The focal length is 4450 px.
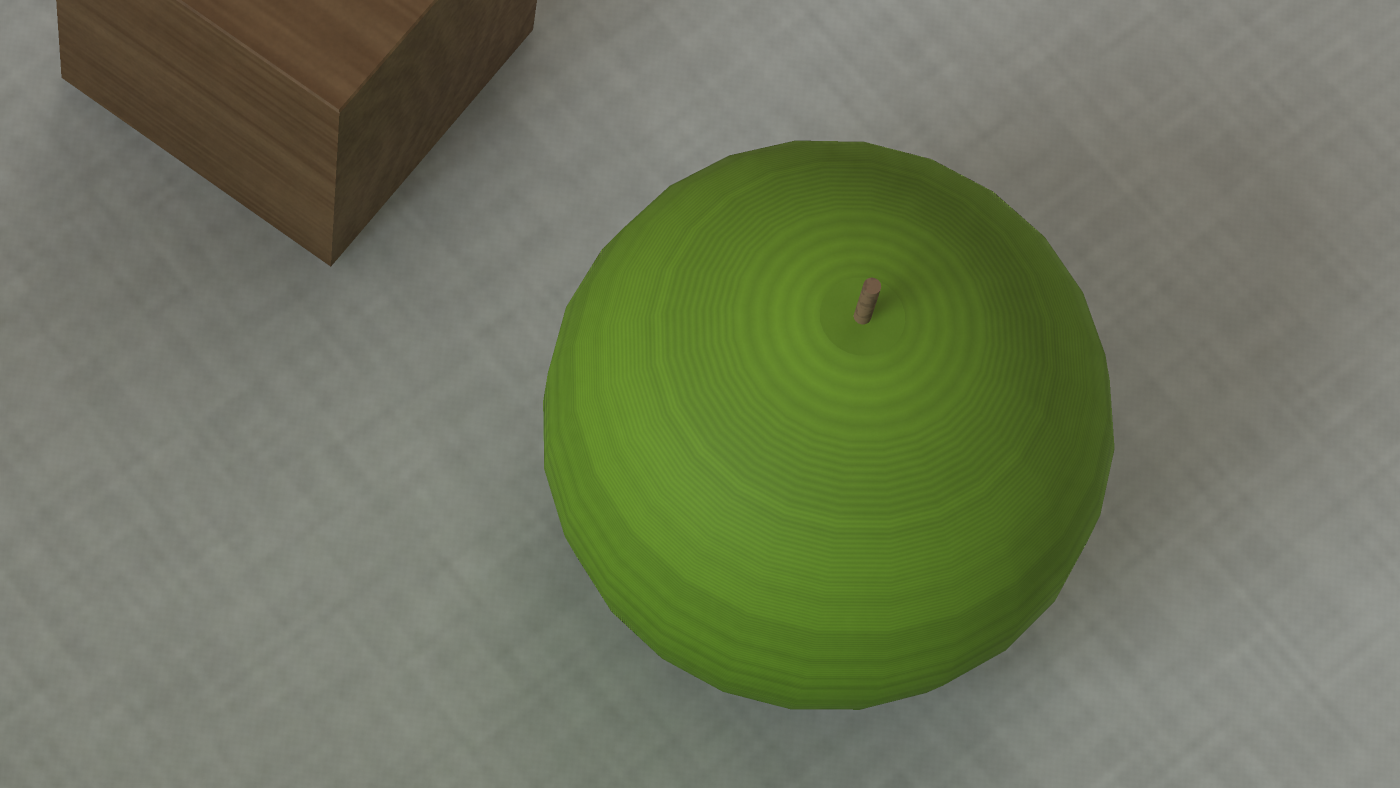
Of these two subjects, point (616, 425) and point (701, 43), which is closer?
point (616, 425)

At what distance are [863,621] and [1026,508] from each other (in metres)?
0.028

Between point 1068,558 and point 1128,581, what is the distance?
54 mm

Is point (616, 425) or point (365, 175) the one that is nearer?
point (616, 425)

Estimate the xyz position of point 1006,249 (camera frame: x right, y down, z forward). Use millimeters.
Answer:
(44, -21, 638)

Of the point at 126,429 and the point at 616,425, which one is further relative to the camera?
the point at 126,429

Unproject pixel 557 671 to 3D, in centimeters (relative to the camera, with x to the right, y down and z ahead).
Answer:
(-2.2, 4.2, 68.1)

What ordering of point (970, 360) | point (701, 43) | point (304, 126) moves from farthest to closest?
point (701, 43) → point (304, 126) → point (970, 360)

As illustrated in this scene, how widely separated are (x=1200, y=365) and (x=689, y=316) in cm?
11.8

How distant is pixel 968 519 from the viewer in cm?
62.5

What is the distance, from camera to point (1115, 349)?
0.712 m

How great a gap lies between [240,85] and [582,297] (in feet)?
0.214

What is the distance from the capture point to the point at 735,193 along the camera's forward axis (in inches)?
25.14

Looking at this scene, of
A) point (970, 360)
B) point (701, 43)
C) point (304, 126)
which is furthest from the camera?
point (701, 43)

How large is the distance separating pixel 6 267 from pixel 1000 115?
0.533ft

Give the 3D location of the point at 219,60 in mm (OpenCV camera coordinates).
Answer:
(-72, -50, 667)

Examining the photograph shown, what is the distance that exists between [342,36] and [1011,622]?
13.1 cm

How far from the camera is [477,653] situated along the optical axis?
0.681 metres

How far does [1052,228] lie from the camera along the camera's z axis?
719 millimetres

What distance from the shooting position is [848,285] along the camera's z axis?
0.625 metres

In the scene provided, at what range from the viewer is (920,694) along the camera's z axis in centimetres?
66.0

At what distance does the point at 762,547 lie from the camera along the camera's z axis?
62.2cm

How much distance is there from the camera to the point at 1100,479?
2.121 ft
